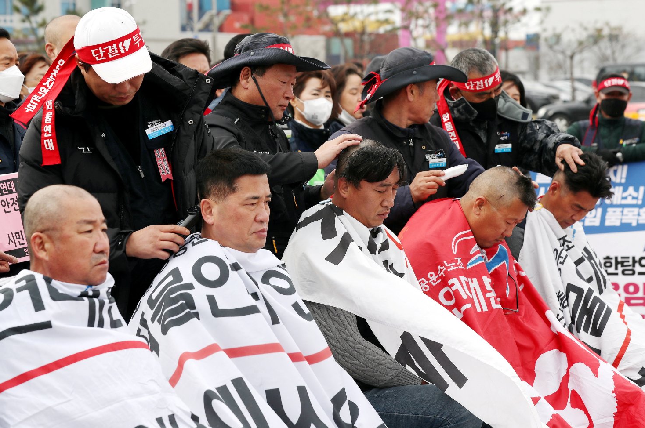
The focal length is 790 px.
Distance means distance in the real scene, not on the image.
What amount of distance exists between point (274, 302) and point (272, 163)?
2.12 ft

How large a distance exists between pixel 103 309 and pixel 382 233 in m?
1.34

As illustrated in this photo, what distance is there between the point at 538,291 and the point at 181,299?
80.1 inches

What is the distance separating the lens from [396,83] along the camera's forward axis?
145 inches

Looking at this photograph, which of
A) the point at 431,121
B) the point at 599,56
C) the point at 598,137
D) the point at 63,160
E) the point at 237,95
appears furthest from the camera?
the point at 599,56

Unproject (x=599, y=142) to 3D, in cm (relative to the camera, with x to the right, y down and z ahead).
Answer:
(208, -54, 587)

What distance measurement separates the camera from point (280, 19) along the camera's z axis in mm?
30186

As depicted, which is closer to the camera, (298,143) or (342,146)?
(342,146)

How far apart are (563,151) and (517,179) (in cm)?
77

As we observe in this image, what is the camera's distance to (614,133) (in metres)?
5.83

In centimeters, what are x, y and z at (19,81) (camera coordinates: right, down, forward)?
(-149, -66, 389)

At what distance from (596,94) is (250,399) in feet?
15.3

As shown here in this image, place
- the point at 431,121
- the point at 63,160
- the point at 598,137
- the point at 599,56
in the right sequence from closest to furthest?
the point at 63,160 → the point at 431,121 → the point at 598,137 → the point at 599,56

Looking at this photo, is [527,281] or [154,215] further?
[527,281]

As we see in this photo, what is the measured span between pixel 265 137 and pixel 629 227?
9.88 feet

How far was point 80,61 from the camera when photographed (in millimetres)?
2749

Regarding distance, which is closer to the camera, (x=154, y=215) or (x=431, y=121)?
(x=154, y=215)

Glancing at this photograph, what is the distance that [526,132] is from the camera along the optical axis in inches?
172

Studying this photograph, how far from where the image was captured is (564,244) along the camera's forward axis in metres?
4.12

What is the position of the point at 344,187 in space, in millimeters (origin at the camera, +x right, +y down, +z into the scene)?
(89, -107, 3206)

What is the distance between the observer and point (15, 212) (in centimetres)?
359

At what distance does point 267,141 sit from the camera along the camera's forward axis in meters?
3.40

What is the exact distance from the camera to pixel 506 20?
23.6 m
